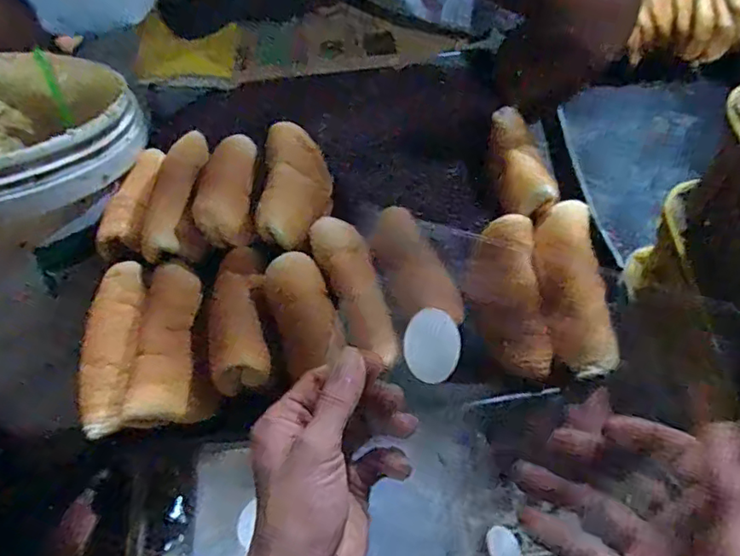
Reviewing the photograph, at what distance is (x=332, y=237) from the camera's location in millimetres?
503

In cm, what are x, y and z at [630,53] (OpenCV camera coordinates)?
(48.1, -41.5, 104.3)

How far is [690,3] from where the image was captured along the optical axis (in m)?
1.022

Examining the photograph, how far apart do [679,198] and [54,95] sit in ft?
2.373

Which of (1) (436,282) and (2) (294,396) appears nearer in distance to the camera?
(2) (294,396)

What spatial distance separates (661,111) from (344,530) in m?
1.018

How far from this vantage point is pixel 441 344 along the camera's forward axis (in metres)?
0.303

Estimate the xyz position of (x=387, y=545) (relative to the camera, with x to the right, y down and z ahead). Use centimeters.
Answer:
(1.4, 22.0, 46.5)

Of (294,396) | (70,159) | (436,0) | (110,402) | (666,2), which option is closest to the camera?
(294,396)

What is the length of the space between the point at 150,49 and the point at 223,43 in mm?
91

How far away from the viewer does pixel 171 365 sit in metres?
0.464

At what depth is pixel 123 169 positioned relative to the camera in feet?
1.870

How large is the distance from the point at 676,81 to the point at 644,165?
22.4cm

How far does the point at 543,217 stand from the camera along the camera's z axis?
1.728ft

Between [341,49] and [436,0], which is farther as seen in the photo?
[341,49]

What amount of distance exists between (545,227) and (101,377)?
1.341ft

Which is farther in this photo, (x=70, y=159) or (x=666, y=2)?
(x=666, y=2)

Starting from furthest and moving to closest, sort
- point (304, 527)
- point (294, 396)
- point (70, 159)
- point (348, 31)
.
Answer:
point (348, 31) > point (70, 159) > point (294, 396) > point (304, 527)

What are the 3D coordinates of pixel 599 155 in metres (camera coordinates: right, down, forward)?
(0.401, -0.213, 0.985)

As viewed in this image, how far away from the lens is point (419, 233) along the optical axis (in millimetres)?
535

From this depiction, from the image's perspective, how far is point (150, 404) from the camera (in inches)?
17.40

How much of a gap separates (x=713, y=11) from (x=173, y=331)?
3.583 feet

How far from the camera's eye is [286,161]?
52.2 centimetres
